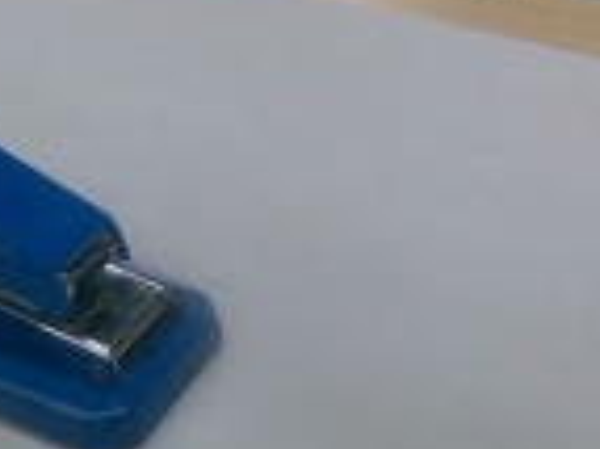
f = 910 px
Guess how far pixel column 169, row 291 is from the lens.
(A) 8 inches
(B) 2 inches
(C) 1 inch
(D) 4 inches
A
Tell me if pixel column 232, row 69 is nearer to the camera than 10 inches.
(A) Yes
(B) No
B
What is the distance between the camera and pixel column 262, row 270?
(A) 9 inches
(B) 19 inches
A
